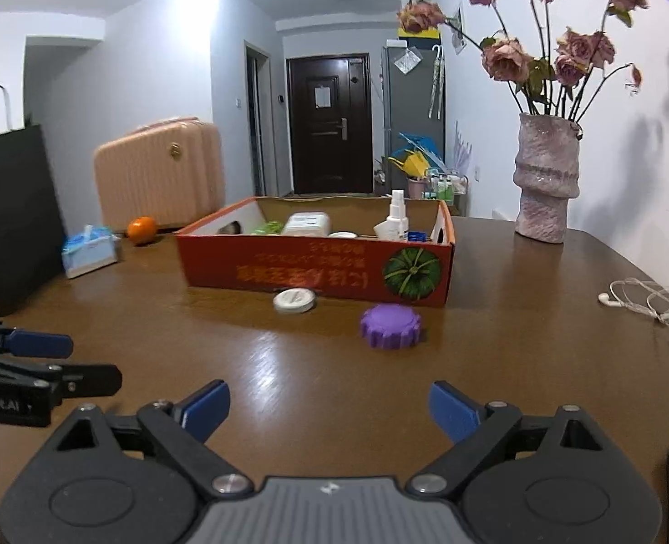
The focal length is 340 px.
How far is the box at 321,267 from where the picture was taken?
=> 34.5cm
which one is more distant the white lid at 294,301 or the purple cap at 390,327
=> the white lid
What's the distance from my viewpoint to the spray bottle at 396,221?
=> 41.8cm
